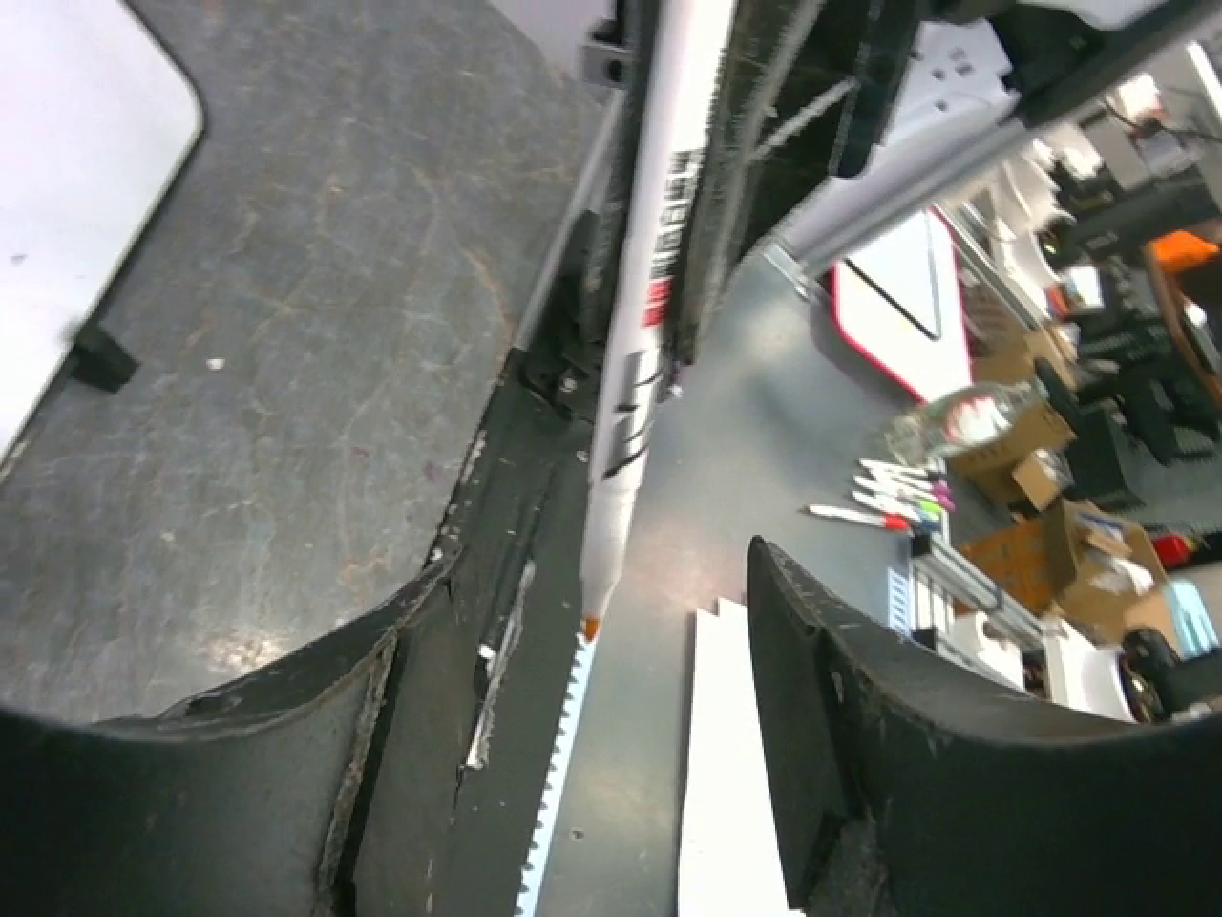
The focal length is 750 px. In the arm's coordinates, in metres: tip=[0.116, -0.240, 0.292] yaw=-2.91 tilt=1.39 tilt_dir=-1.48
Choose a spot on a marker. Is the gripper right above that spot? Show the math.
Marker: pixel (640, 344)
Spot straight below the gripper: (610, 558)
Gap right in the image ≈ -0.015 m (measured in the arm's xy plane; from this camera angle, the point appears right of the landing spot)
Gap up in the image ≈ 0.027 m
Image right, in the arm's axes = (cos(yaw), sin(yaw)) = (cos(-2.91), sin(-2.91)) = (-0.973, -0.230)
Image up, in the arm's axes = (-sin(yaw), cos(yaw)) = (0.230, -0.973)
Move = gap right × image right + gap up × image up = -0.015 × (-0.973, -0.230) + 0.027 × (0.230, -0.973) = (0.021, -0.023) m
Target = tip + move = (0.116, -0.240) + (0.021, -0.023) = (0.137, -0.263) m
Length of the move = √(0.021² + (-0.023)²) = 0.031 m
Lined up (within 0.02 m)? 0.031 ≥ 0.02, so no
